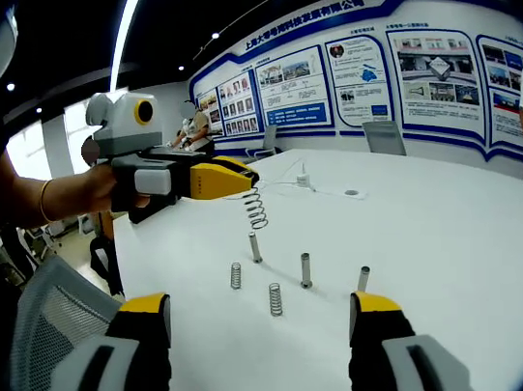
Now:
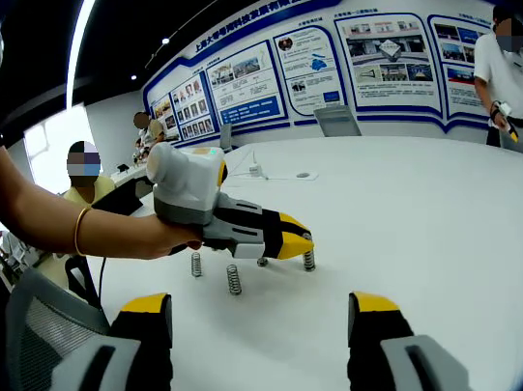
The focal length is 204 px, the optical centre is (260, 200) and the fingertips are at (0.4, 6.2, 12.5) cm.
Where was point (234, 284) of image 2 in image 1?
[275, 303]
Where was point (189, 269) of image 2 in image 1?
[228, 279]
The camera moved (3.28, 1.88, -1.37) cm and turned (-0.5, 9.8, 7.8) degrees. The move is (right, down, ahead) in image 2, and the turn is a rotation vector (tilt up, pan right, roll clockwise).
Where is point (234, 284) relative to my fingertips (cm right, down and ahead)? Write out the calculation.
In image 1: (275, 303)
Lens distortion: too large to triangulate
Estimated depth ≈ 26.2 cm
Right of the camera ≈ -3.7 cm
Down from the camera ≈ 11.6 cm
From the fingertips = (right, down, depth) − fingertips = (-3.7, 11.6, 26.2) − (0.4, 6.2, 12.5) = (-4.1, 5.4, 13.7) cm
Would the fingertips close on that exact spot? no
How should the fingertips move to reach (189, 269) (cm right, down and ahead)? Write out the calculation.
In image 1: (228, 279)
Lens distortion: too large to triangulate
Estimated depth ≈ 32.1 cm
Right of the camera ≈ -12.1 cm
Down from the camera ≈ 11.9 cm
From the fingertips = (right, down, depth) − fingertips = (-12.1, 11.9, 32.1) − (0.4, 6.2, 12.5) = (-12.5, 5.7, 19.6) cm
Would the fingertips close on that exact spot? no
